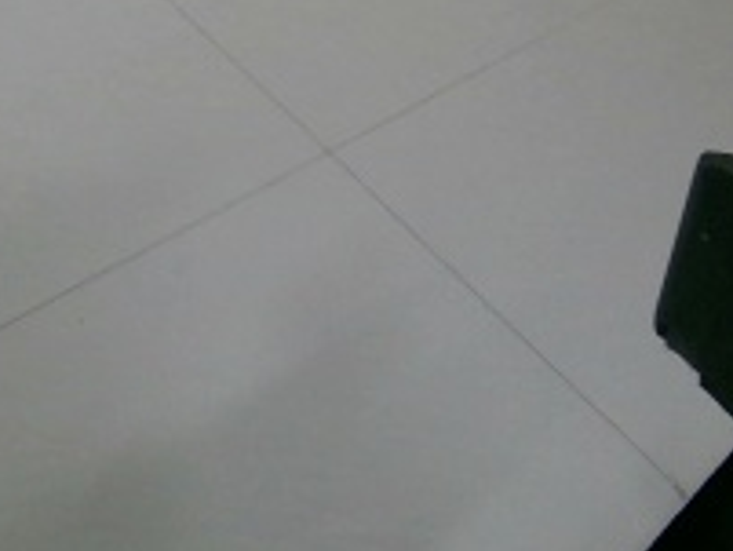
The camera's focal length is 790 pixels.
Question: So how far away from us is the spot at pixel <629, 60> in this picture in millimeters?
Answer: 258

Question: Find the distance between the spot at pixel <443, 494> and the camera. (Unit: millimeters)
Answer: 158

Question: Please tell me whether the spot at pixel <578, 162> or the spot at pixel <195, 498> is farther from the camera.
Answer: spot at pixel <578, 162>

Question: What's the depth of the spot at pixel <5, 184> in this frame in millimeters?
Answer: 167

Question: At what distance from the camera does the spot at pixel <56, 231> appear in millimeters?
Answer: 164

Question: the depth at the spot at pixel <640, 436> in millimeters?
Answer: 179

